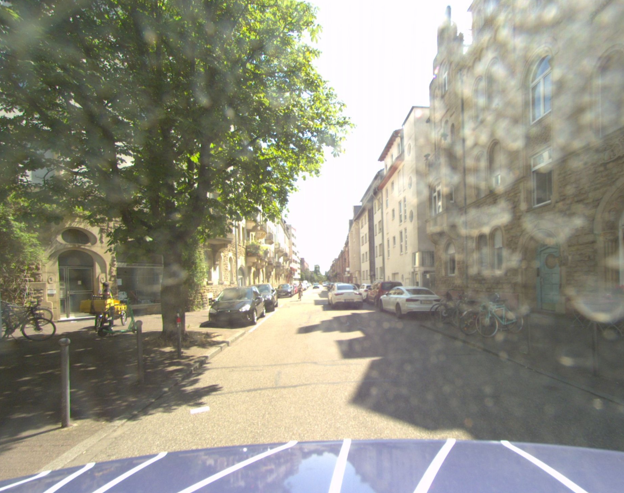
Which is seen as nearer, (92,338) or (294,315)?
(92,338)

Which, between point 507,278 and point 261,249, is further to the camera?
point 261,249

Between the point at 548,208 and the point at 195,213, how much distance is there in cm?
1132

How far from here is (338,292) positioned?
1735cm

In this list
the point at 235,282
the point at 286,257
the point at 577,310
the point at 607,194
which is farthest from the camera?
the point at 286,257

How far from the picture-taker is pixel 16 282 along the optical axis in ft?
42.5

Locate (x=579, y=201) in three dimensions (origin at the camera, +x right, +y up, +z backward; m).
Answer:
(8.25, 1.42, -8.75)

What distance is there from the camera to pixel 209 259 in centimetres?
2156

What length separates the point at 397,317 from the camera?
1262cm

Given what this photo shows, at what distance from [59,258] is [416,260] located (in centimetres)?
2198

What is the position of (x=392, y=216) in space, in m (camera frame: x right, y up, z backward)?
(8.49, 3.02, -31.65)

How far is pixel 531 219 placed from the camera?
10.9m

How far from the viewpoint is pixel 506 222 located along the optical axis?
40.7 feet

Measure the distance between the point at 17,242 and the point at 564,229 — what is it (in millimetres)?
19066

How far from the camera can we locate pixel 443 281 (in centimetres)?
1863

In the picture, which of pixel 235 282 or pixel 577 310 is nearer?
pixel 577 310

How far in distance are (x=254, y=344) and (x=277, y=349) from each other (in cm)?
120

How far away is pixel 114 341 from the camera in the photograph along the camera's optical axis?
9.62m

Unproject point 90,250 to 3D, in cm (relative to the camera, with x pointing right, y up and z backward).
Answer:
(-972, -31, -1513)

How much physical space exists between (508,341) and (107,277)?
1669cm

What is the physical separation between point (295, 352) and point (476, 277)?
37.6 feet

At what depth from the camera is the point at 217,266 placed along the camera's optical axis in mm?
22133

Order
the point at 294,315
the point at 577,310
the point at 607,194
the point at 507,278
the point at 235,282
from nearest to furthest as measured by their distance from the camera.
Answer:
the point at 607,194 < the point at 577,310 < the point at 507,278 < the point at 294,315 < the point at 235,282
